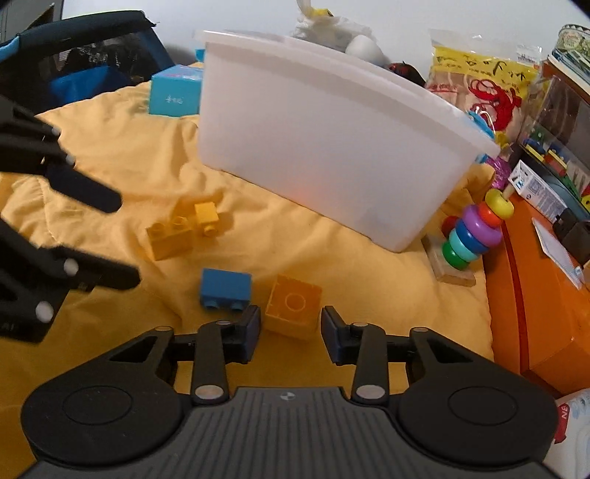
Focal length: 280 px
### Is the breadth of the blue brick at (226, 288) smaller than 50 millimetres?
yes

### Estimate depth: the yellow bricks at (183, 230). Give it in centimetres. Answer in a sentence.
The camera is separated from the yellow bricks at (183, 230) by 17 centimetres.

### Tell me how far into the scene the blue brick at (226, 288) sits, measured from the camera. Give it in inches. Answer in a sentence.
From where the picture was taken, the blue brick at (226, 288) is about 6 inches away.

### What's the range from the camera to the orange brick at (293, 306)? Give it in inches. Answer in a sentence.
Looking through the camera, the orange brick at (293, 306) is about 6 inches away.

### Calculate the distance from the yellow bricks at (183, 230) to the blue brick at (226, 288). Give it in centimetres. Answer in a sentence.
Measured in 3D, the distance from the yellow bricks at (183, 230) to the blue brick at (226, 288) is 5 centimetres.

